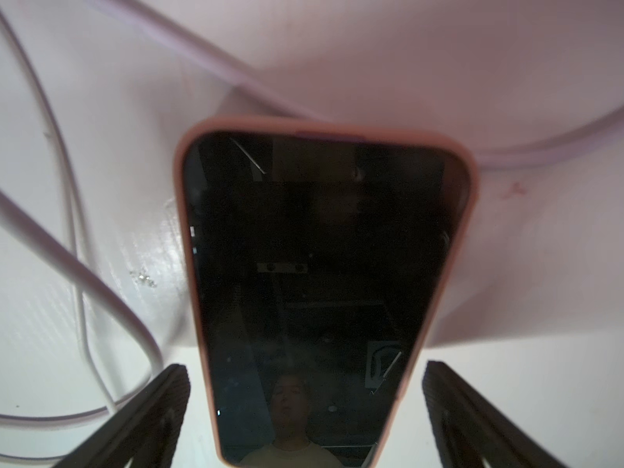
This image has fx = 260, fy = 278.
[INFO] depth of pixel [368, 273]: 8.3 centimeters
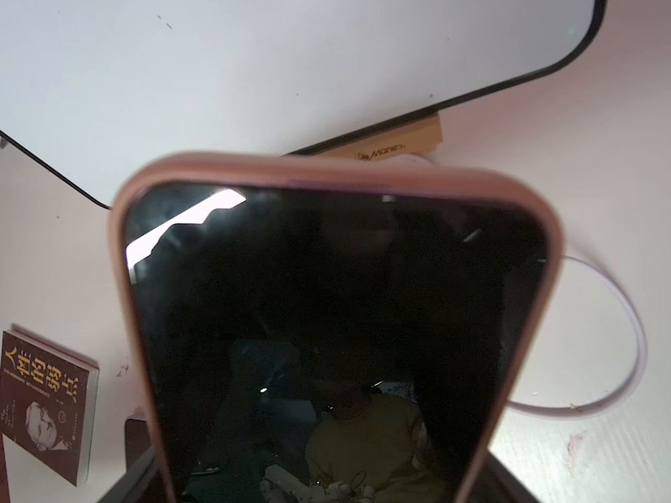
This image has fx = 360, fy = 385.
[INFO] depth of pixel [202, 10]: 20.0 centimeters
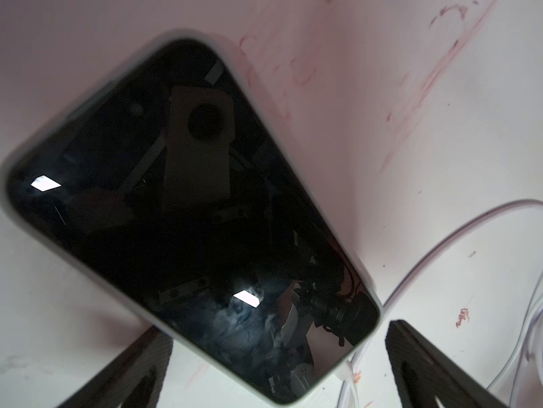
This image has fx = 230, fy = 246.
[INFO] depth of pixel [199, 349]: 9.5 centimeters
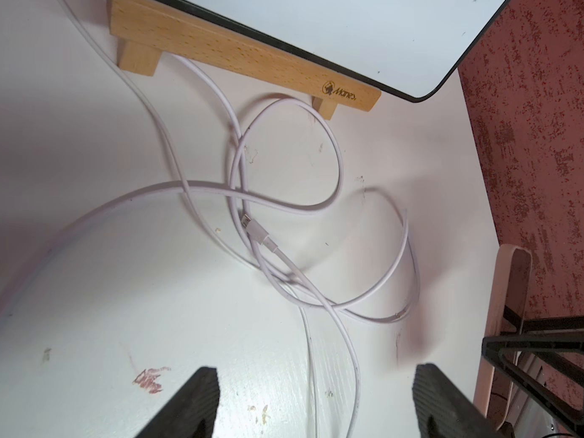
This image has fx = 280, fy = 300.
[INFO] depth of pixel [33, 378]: 14.4 centimeters
